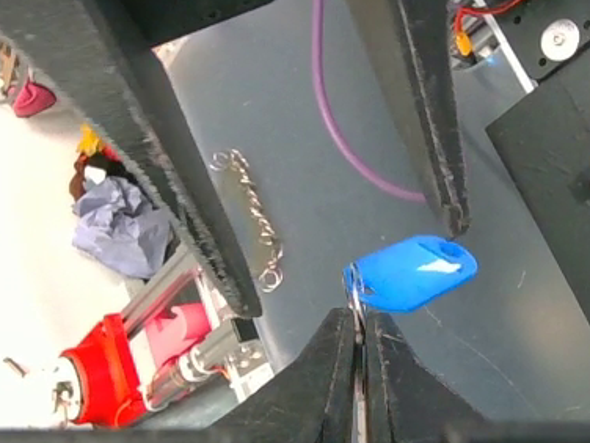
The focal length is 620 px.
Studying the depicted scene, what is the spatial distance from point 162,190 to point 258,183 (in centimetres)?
58.6

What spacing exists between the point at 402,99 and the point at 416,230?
421 millimetres

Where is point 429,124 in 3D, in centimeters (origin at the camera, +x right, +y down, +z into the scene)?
(2.8, -2.0, 12.6)

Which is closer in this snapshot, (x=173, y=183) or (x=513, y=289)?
(x=173, y=183)

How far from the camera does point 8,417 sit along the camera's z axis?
0.89m

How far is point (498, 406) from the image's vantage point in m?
0.49

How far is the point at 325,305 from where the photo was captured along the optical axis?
2.089 feet

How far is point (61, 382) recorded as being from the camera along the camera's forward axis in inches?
34.17

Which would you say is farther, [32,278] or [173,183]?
[32,278]

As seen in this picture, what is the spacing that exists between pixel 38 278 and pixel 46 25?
2376 mm

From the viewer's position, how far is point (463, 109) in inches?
19.86

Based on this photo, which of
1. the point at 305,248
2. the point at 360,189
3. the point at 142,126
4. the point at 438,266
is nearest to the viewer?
the point at 142,126

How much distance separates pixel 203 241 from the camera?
130 millimetres

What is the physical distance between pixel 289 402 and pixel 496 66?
0.45 meters

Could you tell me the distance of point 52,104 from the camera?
8.519ft

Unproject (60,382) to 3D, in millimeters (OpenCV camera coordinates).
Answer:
(-314, 218, 868)

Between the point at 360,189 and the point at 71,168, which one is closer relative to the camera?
the point at 360,189

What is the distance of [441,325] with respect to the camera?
1.730 feet

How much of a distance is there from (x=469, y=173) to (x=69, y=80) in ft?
1.41

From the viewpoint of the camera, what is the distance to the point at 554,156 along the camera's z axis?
0.44 meters

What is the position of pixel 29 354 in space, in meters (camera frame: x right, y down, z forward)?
(-0.387, 0.196, 0.951)

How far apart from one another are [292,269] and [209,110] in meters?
0.24

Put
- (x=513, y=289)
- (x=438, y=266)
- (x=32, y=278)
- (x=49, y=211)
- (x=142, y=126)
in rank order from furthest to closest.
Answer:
(x=49, y=211) → (x=32, y=278) → (x=513, y=289) → (x=438, y=266) → (x=142, y=126)
